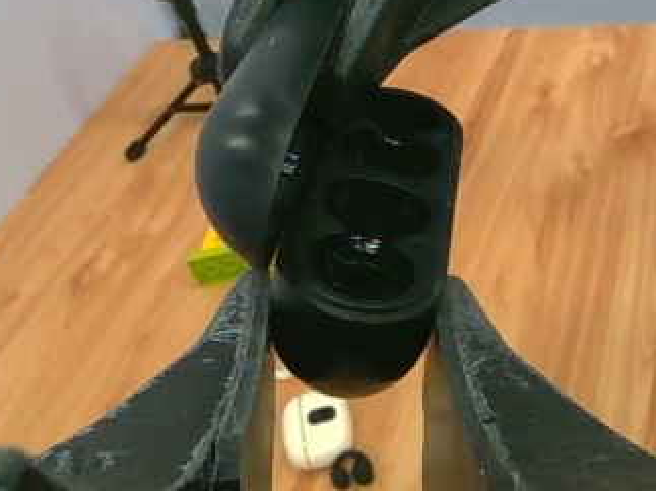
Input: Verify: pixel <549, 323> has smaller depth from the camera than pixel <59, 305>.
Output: yes
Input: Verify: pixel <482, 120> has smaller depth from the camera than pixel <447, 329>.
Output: no
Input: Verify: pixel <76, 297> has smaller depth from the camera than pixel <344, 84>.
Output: no
